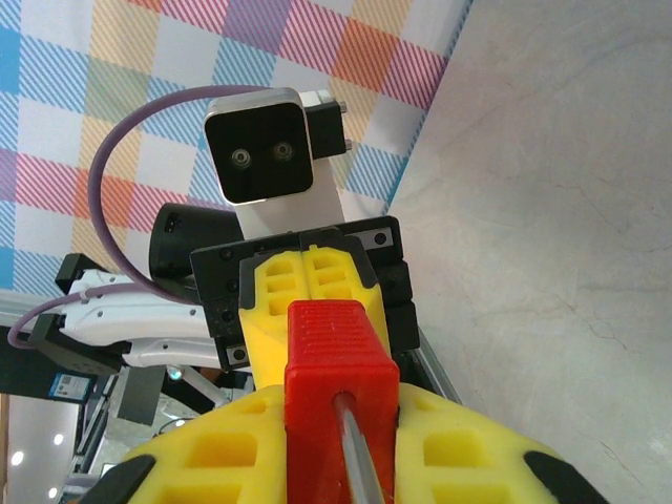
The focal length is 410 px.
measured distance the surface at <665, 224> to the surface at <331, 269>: 9.8 in
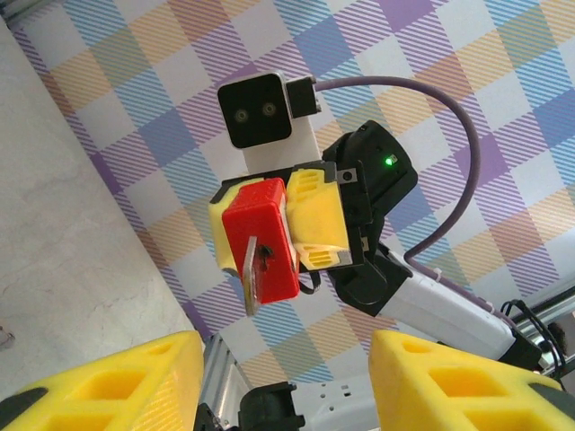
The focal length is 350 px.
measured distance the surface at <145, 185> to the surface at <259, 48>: 13.7 in
